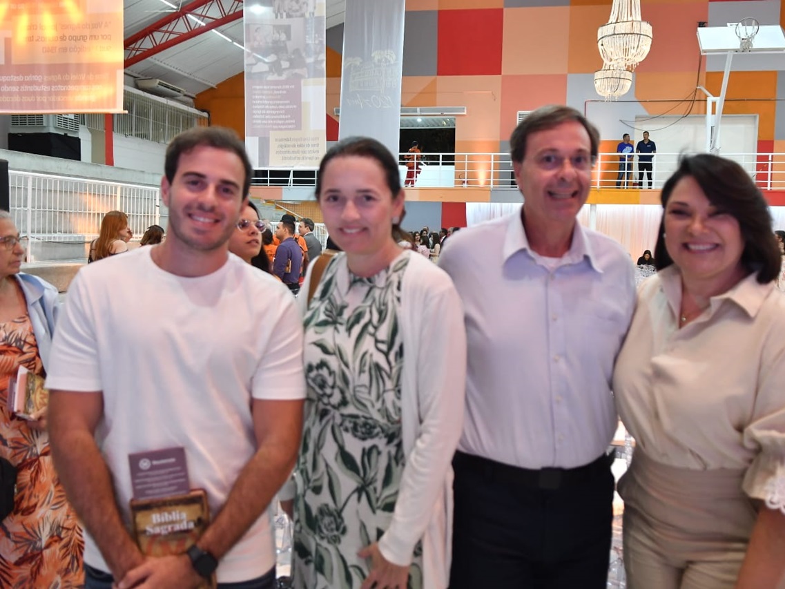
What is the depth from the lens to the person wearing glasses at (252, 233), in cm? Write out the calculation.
Opposite edges: (250, 200), (261, 270)
Real size across the view ~ 31.2 cm
Size in the image = sqrt((261 - 250)**2 + (270 - 200)**2) = 71 px
Focal length ~ 680 px
Depth = focal length * real size / size in the image = 680 * 31.2 / 71 = 298.8 cm
